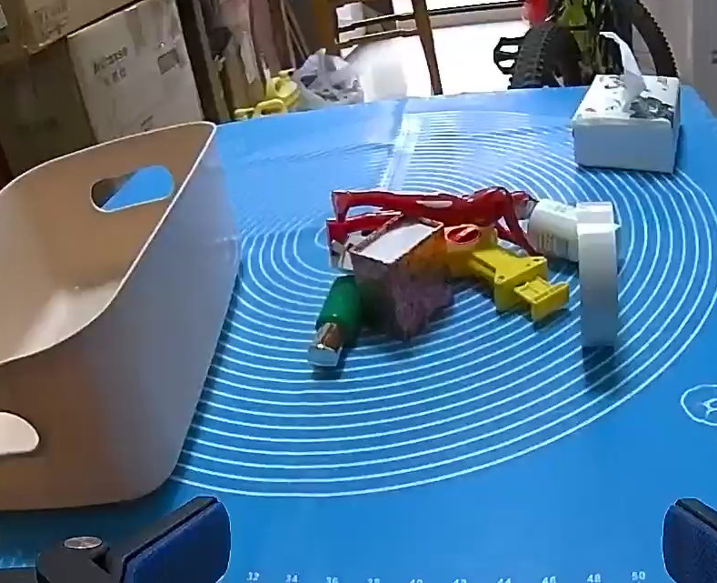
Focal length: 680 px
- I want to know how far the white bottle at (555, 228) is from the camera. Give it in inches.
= 17.8
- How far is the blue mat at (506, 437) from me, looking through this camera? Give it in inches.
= 13.6
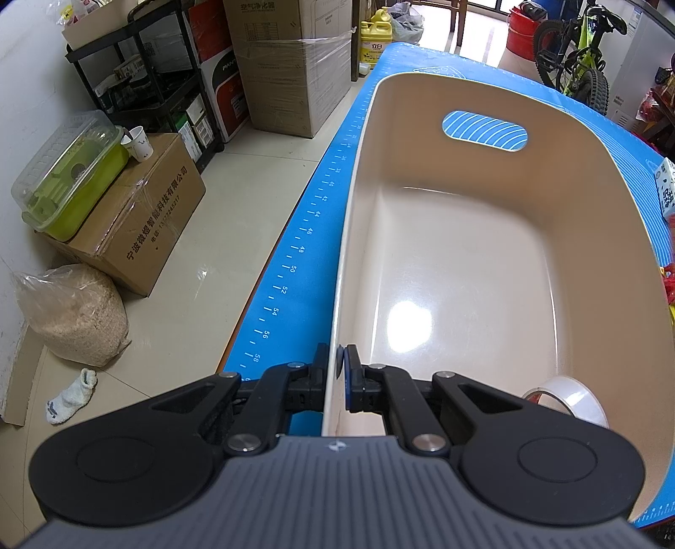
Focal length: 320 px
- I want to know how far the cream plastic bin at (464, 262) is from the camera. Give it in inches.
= 10.3
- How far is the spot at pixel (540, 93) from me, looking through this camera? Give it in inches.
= 16.1
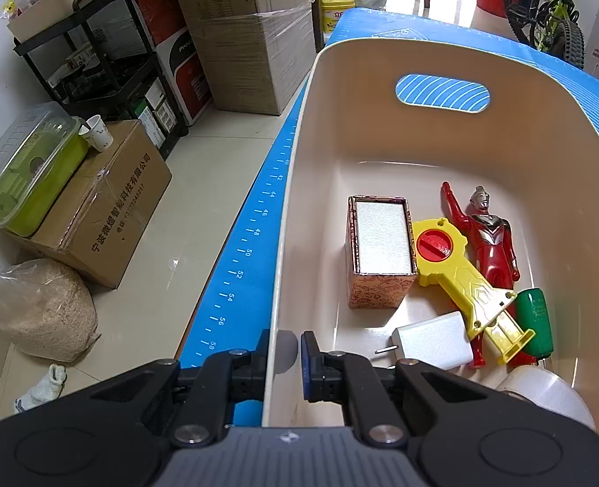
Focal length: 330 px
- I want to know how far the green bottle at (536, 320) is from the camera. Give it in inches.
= 7.4
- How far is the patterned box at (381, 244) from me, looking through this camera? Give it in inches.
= 7.4
